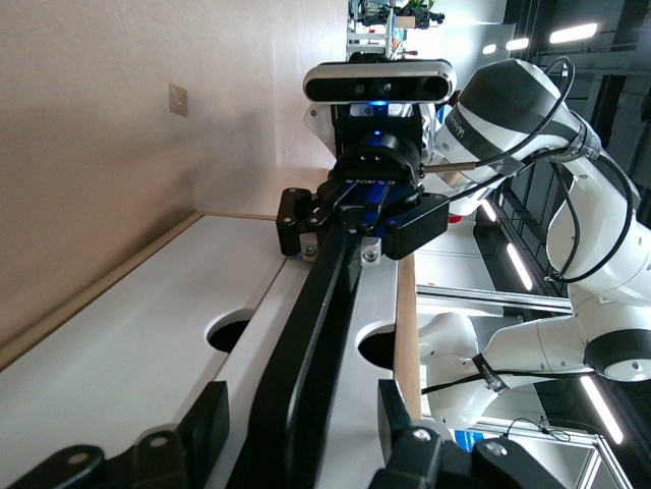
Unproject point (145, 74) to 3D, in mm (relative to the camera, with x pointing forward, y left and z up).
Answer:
(292, 137, 130)

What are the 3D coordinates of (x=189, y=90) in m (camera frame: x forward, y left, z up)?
(0.354, 0.126, 0.143)

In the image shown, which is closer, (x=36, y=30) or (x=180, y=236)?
(x=36, y=30)

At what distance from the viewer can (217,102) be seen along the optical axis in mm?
411

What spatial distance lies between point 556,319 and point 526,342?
0.067 metres

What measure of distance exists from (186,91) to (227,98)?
8.8 centimetres

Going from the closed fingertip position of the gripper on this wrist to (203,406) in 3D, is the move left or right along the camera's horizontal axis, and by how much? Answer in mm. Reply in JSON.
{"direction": "left", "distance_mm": 33}

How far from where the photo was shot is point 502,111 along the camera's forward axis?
1.252 feet

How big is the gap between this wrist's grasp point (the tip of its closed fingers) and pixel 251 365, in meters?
0.041

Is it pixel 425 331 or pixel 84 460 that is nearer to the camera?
pixel 84 460

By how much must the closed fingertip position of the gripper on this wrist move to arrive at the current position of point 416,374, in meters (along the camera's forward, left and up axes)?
(0.020, -0.051, 0.004)

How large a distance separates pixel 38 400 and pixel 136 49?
0.772ft

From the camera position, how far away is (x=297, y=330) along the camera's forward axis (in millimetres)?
165

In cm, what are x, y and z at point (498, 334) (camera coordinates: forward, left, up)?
(75.7, -32.8, -16.5)

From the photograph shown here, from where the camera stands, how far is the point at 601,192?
46.7cm

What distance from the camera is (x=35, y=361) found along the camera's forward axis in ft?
0.644

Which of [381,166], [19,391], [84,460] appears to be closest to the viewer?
[84,460]

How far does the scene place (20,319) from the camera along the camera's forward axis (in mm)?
208

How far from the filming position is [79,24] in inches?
9.01

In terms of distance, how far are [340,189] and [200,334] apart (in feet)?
0.507

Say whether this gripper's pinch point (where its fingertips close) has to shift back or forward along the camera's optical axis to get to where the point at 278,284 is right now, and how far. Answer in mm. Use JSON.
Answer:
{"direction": "forward", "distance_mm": 99}

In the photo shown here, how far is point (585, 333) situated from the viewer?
0.614 metres

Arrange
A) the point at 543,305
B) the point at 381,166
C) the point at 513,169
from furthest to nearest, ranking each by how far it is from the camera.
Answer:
the point at 543,305
the point at 513,169
the point at 381,166

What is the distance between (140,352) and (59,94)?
15.2 centimetres

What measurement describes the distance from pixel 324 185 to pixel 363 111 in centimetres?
6.9

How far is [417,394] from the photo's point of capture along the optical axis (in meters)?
0.172

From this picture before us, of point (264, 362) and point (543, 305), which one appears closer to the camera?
point (264, 362)
